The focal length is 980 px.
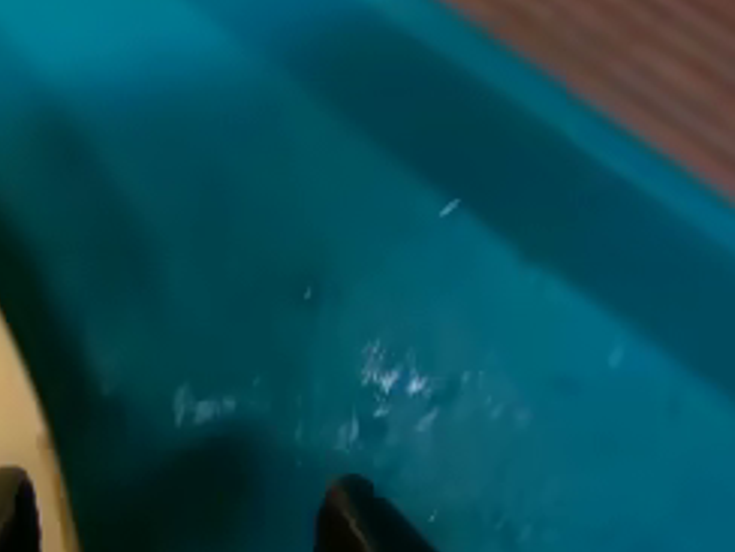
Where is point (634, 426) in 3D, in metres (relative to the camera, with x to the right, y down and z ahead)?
(0.033, 0.019, 0.139)

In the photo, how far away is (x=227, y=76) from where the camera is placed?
0.133 meters

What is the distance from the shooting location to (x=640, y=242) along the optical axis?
139 millimetres

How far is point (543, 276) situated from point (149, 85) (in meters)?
0.059

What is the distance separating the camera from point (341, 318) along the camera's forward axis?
0.133 m

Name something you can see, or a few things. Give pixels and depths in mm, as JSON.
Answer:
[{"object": "tray", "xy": [426, 381], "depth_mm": 135}]

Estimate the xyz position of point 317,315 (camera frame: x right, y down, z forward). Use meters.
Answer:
(-0.007, 0.005, 0.133)

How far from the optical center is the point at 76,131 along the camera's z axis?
0.130m

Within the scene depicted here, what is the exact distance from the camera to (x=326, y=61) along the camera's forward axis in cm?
13.3

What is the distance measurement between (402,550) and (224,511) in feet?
0.185

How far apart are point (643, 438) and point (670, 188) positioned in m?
0.033

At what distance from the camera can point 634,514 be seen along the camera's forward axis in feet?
0.453

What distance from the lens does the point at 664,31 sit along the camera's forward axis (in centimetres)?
14.3

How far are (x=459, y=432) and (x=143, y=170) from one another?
0.054 meters

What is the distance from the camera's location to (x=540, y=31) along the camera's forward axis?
0.141 meters
